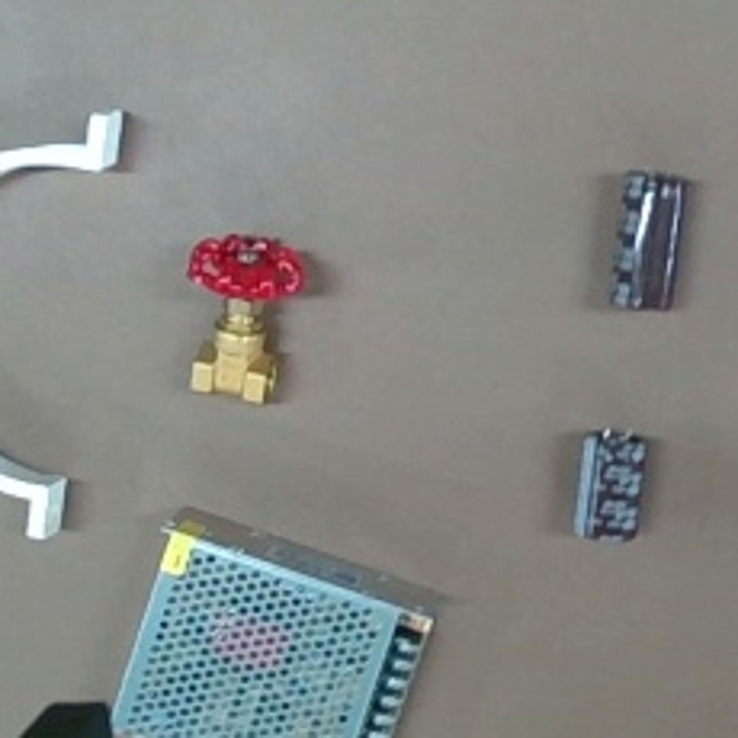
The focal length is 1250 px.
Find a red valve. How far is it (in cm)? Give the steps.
Pixel: (245, 267)
Edge pixels: (190, 267), (303, 267)
Apparent span = 303 − 190 = 113 px
Actual span ≈ 4.9 cm
Depth = focal length × actual span ÷ apparent span = 1250 × 4.9 ÷ 113 = 54.2 cm
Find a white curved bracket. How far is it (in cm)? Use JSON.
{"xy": [94, 155], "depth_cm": 55.8}
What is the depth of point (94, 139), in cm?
55.6
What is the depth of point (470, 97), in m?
0.579
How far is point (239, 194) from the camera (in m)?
0.581
